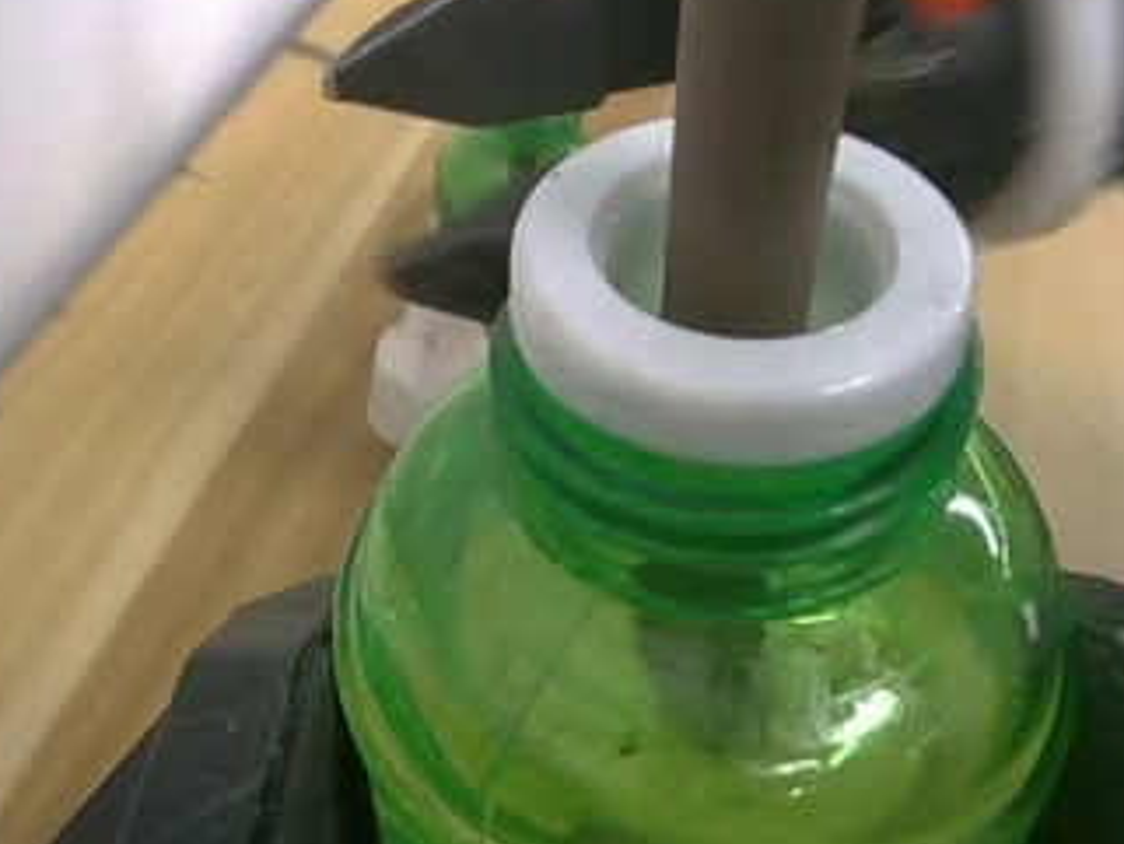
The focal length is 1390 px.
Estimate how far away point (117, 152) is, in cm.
33.9
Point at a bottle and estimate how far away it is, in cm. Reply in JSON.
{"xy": [709, 691], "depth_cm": 6.7}
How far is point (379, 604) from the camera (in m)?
0.074
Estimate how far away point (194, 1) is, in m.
0.354
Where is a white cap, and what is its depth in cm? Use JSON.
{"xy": [838, 386], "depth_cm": 5.9}
